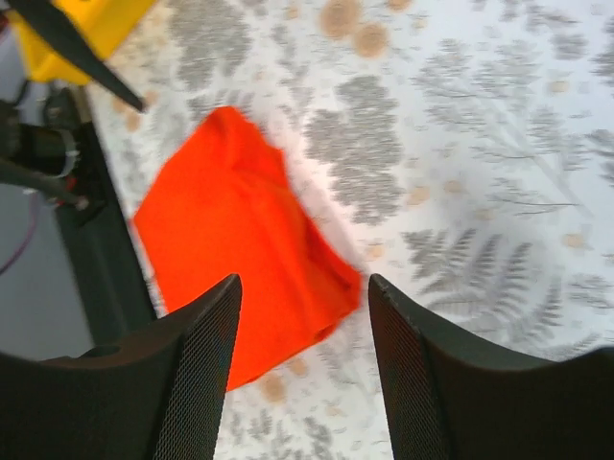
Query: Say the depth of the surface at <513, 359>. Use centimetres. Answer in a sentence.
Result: Looking through the camera, the surface at <513, 359> is about 7 cm away.
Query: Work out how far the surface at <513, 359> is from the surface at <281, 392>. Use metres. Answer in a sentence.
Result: In the real scene, the surface at <513, 359> and the surface at <281, 392> are separated by 0.33 m, point to point.
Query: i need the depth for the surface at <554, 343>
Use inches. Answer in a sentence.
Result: The surface at <554, 343> appears at a camera distance of 10 in.
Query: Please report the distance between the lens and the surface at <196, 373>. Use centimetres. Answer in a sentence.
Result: The z-distance from the camera to the surface at <196, 373> is 9 cm.
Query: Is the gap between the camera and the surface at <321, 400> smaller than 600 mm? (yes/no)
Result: yes
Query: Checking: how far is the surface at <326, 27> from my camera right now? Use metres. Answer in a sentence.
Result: From where the picture was taken, the surface at <326, 27> is about 0.34 m away.
